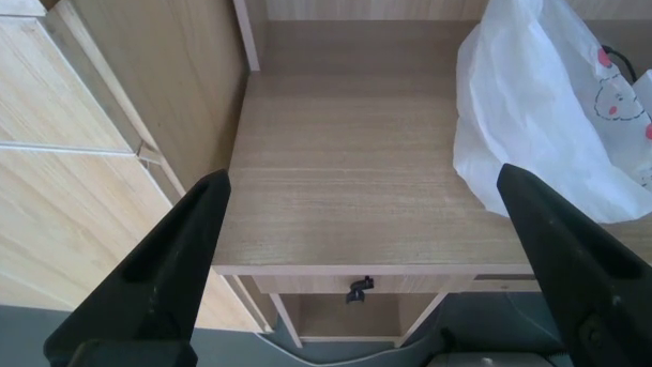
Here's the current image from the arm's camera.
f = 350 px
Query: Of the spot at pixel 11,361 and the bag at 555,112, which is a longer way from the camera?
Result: The spot at pixel 11,361 lies farther out.
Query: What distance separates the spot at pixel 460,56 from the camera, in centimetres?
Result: Depth: 52.1 centimetres.
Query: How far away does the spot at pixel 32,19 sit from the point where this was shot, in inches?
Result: 8.7 inches, roughly.
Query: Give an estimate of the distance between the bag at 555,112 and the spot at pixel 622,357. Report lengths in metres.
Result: Somewhere around 0.350 metres.
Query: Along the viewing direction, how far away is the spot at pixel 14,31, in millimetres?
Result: 231 millimetres from the camera.
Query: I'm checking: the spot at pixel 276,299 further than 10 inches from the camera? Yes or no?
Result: Yes
